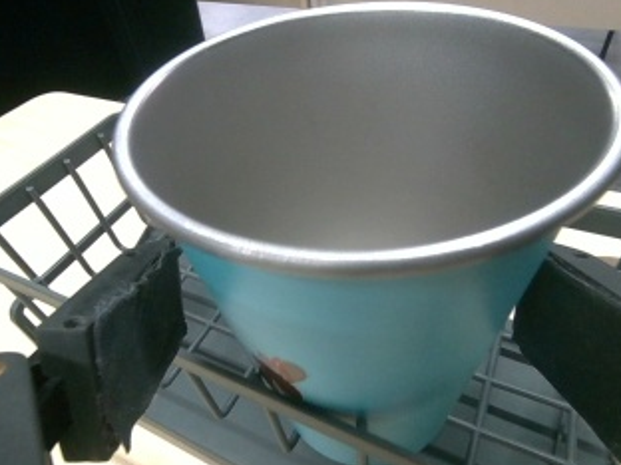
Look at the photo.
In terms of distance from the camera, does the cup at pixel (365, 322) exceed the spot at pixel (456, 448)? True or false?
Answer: False
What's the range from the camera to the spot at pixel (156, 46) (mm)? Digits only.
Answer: 1158
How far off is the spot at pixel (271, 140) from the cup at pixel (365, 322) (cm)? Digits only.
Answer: 7.5
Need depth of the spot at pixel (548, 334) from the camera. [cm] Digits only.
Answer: 8.4
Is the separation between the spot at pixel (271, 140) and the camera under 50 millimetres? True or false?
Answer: False
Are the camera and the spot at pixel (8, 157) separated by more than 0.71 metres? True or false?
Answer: False
